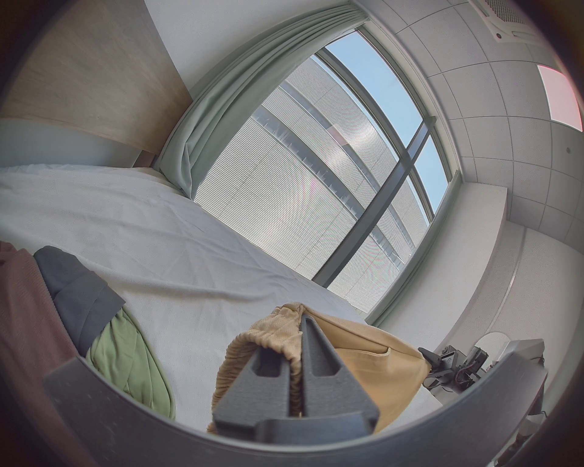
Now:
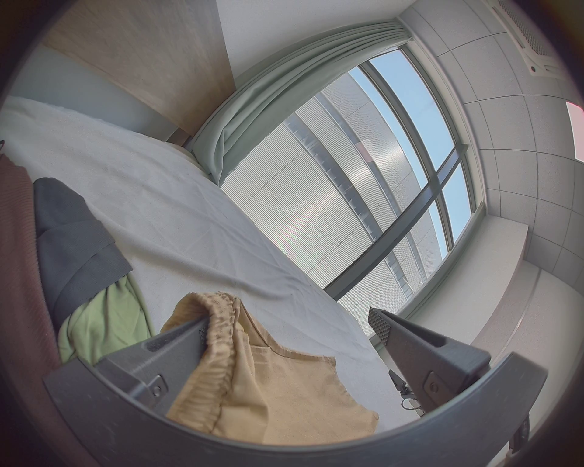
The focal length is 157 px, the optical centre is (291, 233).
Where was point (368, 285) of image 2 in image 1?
[358, 265]
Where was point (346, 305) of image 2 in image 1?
[340, 288]
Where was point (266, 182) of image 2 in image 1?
[240, 184]
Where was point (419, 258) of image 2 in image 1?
[406, 231]
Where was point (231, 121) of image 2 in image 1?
[193, 132]
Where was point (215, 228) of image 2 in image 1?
[192, 245]
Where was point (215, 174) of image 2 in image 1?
[186, 188]
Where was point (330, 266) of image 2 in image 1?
[318, 253]
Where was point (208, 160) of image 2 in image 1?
[176, 176]
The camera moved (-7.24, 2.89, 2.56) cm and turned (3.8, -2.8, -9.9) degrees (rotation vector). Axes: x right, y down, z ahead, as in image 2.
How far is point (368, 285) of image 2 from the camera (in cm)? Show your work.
Match in image 1: (358, 265)
Lens distortion: too large to triangulate
Depth by eye ≈ 136.7 cm
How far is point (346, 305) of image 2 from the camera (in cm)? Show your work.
Match in image 1: (340, 288)
Lens distortion: too large to triangulate
Depth by eye ≈ 137.8 cm
